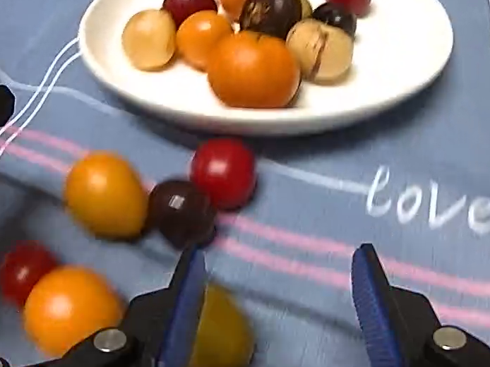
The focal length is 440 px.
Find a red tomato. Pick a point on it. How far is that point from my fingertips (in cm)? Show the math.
Where the fingertips would meet: at (285, 267), depth ≈ 12.9 cm
Red tomato: at (222, 169), depth ≈ 19.3 cm
Forward = object depth - fingertip depth = 19.3 - 12.9 = 6.4 cm
Right of the fingertips ≈ -2.7 cm
Down from the fingertips ≈ -2.7 cm
Total distance = √(forward² + right² + down²) = √(6.4² + (-2.7)² + (-2.7)²) = 7.5 cm
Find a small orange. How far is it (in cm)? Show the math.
Pixel: (202, 29)
Edges: (183, 59), (218, 13)
Size in pixels = √((218 - 183)² + (59 - 13)²) = 58 px
True size ≈ 3.6 cm
Depth = focal length · true size / size in pixels = 440 · 3.6 / 58 = 27.3 cm
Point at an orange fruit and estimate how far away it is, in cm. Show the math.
Pixel: (253, 70)
Edges: (207, 68), (299, 71)
Size in pixels = √((299 - 207)² + (71 - 68)²) = 92 px
True size ≈ 4.4 cm
Depth = focal length · true size / size in pixels = 440 · 4.4 / 92 = 21.0 cm
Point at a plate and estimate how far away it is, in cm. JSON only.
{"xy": [402, 44], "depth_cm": 28.8}
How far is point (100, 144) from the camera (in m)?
0.23
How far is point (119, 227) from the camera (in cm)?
17.9
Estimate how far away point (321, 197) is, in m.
0.21
